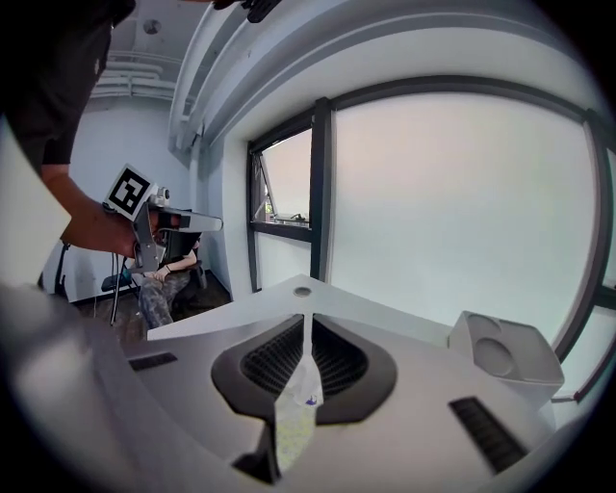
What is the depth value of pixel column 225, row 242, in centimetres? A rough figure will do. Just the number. 136
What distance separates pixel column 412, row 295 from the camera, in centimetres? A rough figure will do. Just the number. 64
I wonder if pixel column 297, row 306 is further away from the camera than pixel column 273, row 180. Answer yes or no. No
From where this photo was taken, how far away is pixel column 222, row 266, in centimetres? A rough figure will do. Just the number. 156
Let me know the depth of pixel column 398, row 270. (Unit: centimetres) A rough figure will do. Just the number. 67
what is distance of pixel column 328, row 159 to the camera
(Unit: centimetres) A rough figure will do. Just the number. 77
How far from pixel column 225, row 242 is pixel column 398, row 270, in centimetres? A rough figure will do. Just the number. 147
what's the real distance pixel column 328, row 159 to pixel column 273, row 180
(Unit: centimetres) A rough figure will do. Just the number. 71
